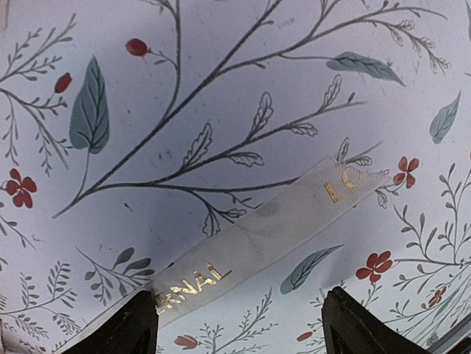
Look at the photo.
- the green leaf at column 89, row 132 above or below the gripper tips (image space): above
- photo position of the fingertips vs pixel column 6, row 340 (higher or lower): higher
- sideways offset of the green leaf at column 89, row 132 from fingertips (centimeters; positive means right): -5
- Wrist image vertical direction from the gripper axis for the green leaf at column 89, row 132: up
